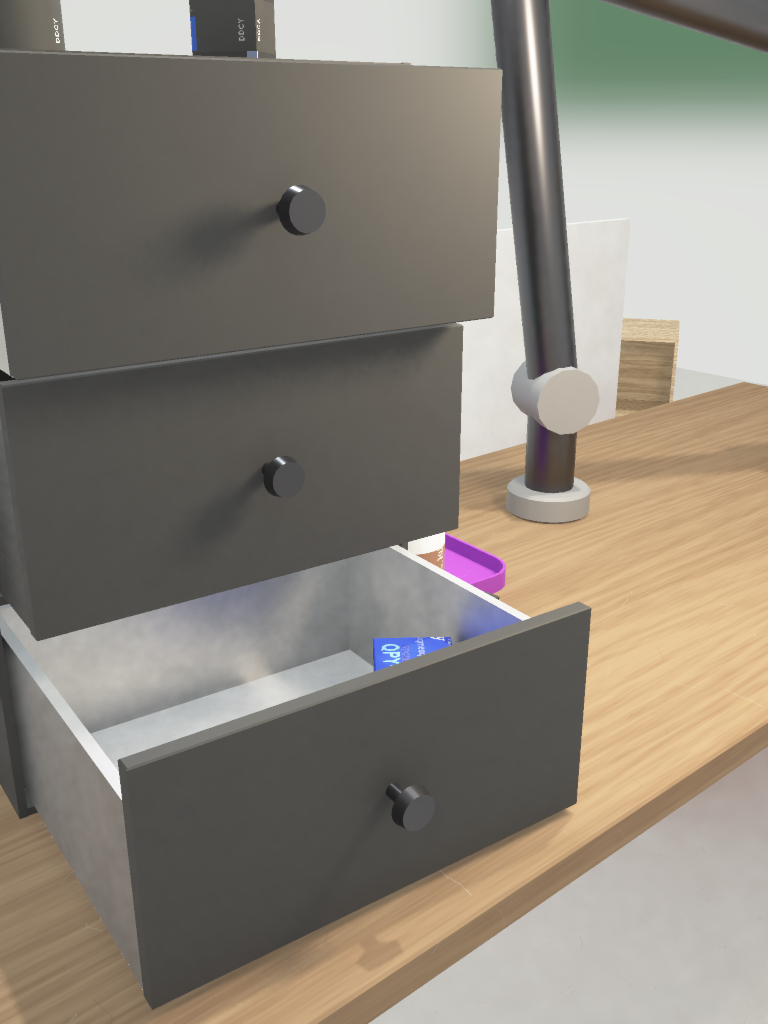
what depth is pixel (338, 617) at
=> 37.1 inches
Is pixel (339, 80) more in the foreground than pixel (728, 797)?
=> yes
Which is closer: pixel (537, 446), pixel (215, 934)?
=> pixel (215, 934)
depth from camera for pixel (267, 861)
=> 23.1 inches
